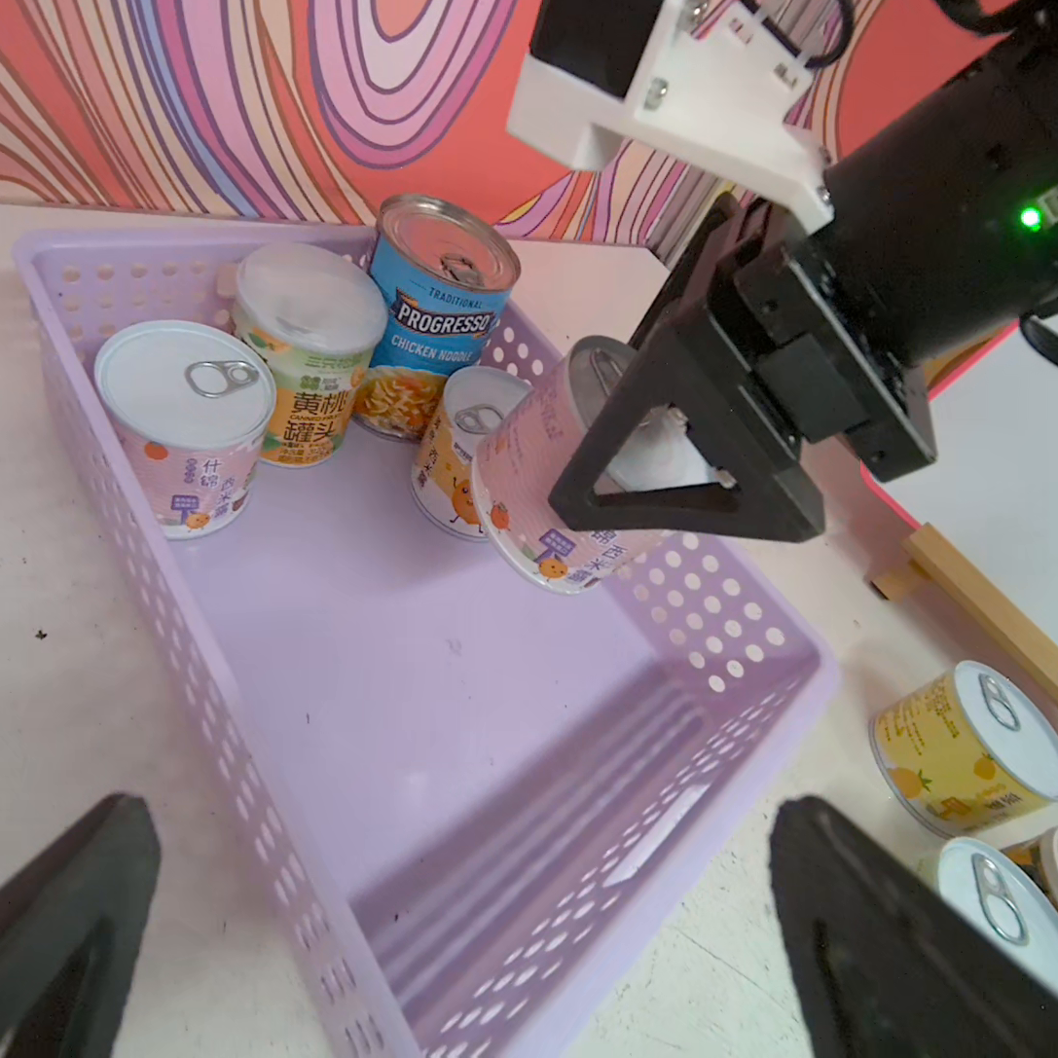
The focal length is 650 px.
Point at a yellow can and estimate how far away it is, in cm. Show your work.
Location: (966, 747)
Endpoints: (902, 800), (1042, 714)
Size in pixels = sqrt((1042 - 902)**2 + (800 - 714)**2) = 164 px
Physical size ~ 9.6 cm
Distance from the camera = focal length * physical size / size in pixels = 650 * 9.6 / 164 = 38.0 cm
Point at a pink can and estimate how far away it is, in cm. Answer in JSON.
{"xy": [188, 386], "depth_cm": 28.7}
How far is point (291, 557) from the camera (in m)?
0.323
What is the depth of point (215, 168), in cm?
50.4
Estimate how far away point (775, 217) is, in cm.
16.9
